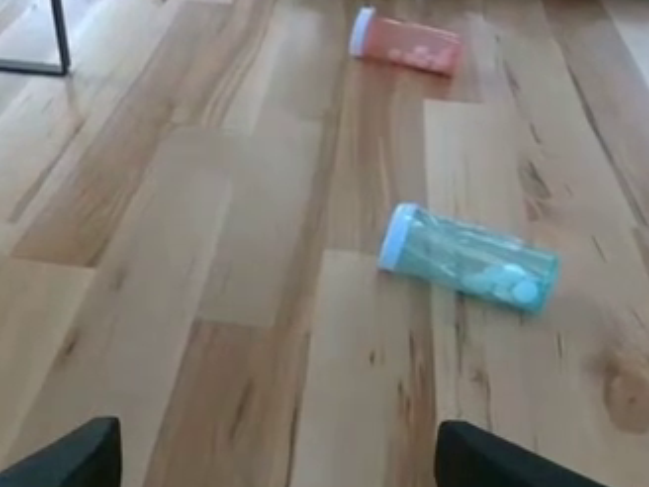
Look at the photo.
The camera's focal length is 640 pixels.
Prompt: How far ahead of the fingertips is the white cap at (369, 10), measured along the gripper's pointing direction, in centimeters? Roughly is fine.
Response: 33 centimeters along the approach axis.

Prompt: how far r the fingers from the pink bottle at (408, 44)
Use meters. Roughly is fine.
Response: Around 0.34 meters to the pink bottle at (408, 44).

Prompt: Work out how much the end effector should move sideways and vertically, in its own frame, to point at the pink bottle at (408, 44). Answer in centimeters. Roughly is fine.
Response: Move 9 centimeters to the right and 9 centimeters up.

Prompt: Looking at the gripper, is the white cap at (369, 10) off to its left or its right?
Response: My answer: right.

